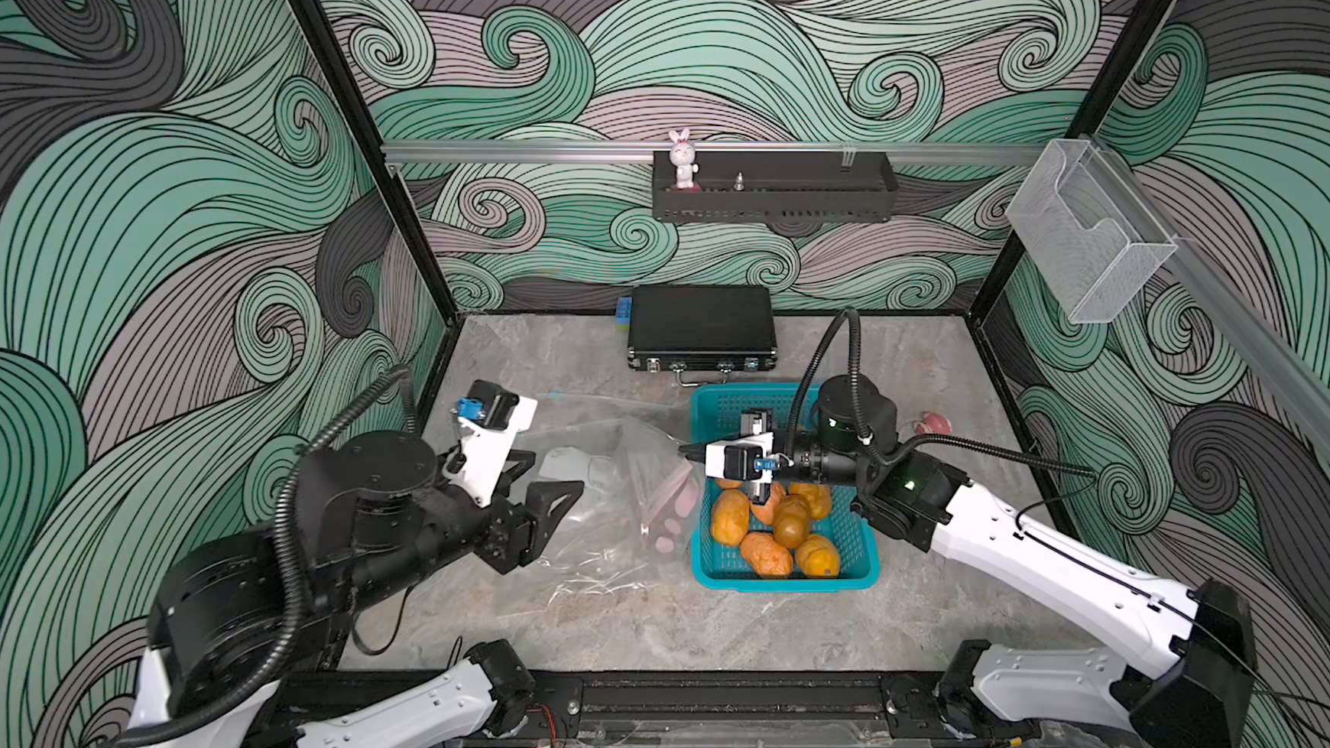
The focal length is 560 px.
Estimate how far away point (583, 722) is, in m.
0.741
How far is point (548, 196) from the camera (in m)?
1.063
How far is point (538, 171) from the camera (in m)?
1.027
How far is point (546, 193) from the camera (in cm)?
106.1
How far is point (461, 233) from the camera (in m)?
1.123
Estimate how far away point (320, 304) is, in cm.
84.7
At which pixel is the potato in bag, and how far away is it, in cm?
(791, 522), 83.6 cm
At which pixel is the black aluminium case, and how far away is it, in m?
(662, 317), 1.166 m
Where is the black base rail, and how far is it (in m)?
(615, 704), 0.760 m
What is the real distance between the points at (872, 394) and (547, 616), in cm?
60.6
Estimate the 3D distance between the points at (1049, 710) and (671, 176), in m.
0.855
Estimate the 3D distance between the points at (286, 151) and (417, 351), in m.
0.460
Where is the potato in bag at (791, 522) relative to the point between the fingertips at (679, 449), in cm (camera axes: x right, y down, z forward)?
16.5, 14.4, 20.6
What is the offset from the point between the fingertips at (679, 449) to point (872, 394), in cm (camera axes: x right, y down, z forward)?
18.4, -6.9, -10.7
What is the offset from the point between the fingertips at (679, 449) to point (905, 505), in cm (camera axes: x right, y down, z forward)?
20.9, 3.2, -12.1
